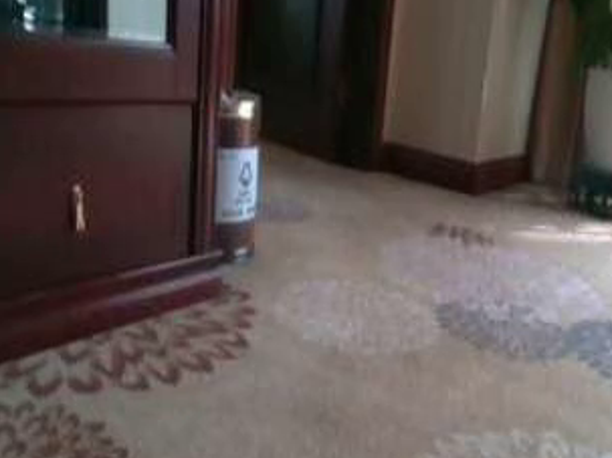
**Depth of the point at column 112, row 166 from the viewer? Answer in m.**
around 1.069 m

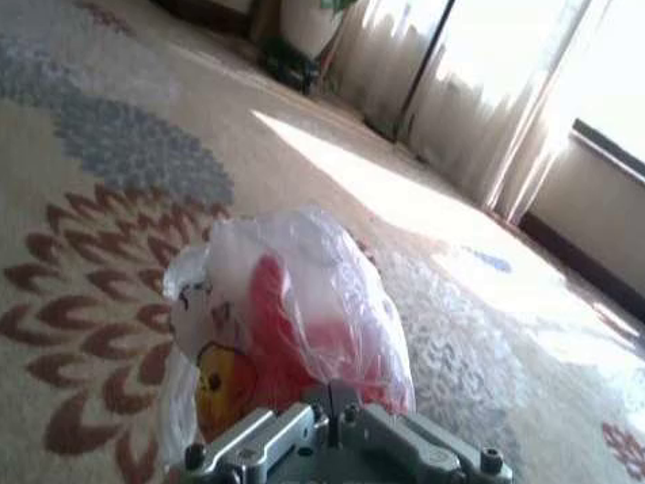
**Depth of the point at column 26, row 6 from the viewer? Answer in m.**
around 1.133 m

